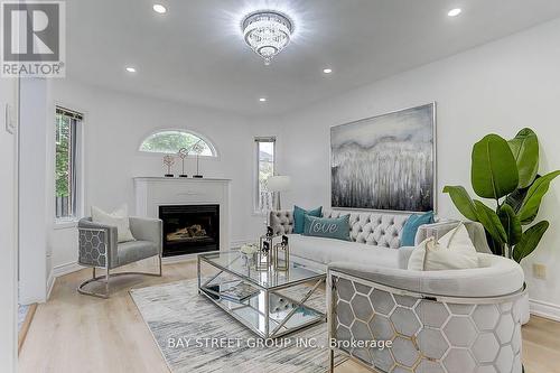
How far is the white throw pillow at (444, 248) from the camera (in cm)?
145.6
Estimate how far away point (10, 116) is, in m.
1.25
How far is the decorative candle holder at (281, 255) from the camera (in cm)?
279.5
